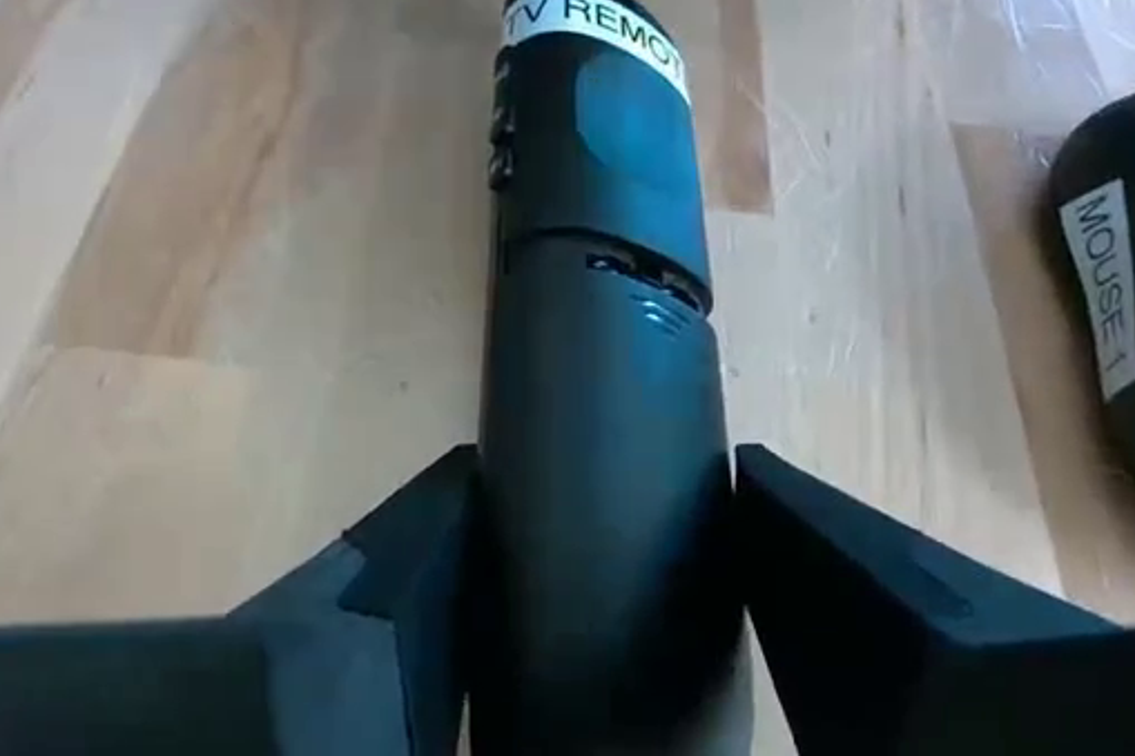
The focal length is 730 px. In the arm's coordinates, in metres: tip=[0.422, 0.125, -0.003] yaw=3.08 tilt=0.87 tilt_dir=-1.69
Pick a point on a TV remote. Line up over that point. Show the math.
TV remote: at (587, 355)
Going straight down, the gripper lands at: (622, 478)
Gap right in the picture ≈ -0.008 m
Gap up in the picture ≈ 0.010 m
Picture right, in the arm's axes = (cos(yaw), sin(yaw)) = (cos(3.08), sin(3.08)) = (-0.998, 0.062)
Picture up, in the arm's axes = (-sin(yaw), cos(yaw)) = (-0.062, -0.998)
Move = gap right · picture right + gap up · picture up = -0.008 · (-0.998, 0.062) + 0.010 · (-0.062, -0.998) = (0.007, -0.010) m
Goal = tip + move = (0.422, 0.125) + (0.007, -0.010) = (0.429, 0.115) m
Distance to move = √(0.007² + (-0.010)²) = 0.012 m
Lined up to begin with (within 0.02 m)? 0.012 < 0.02, so yes
